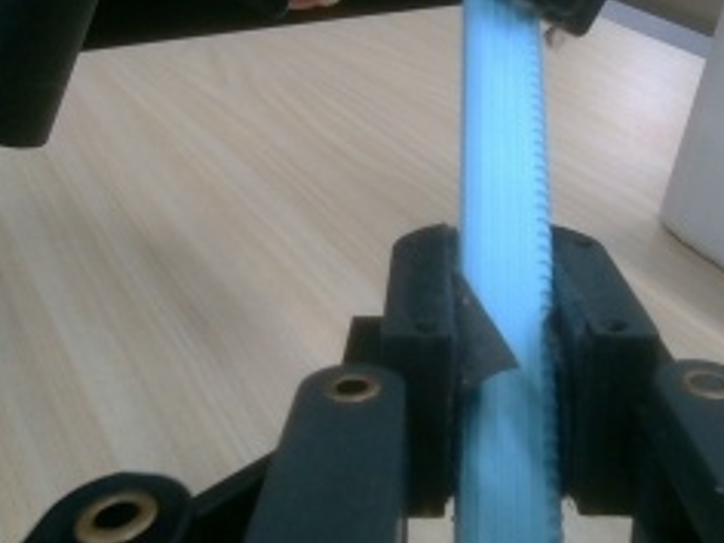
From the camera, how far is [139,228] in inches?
10.94

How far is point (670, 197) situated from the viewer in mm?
280

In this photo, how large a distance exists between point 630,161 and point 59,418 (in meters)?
0.288

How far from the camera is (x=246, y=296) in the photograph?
24.8cm

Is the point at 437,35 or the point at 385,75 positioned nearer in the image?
the point at 385,75

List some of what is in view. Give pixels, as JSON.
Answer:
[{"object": "toothbrush handle", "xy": [504, 99]}]

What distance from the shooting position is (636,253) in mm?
277

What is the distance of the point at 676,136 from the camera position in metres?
0.370

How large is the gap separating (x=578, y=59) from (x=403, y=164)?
214 mm

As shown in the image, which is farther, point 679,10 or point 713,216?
point 679,10

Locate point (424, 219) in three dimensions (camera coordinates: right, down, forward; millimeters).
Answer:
(28, -23, 292)

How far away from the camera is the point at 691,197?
0.883 feet

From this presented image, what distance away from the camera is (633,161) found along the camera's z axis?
344 millimetres

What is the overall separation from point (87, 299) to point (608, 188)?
235 millimetres

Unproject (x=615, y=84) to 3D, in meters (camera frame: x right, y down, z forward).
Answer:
(0.171, -0.127, 0.430)

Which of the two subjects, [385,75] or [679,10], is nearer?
[385,75]

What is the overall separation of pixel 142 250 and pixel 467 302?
0.677 ft

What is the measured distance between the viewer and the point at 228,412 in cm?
20.6
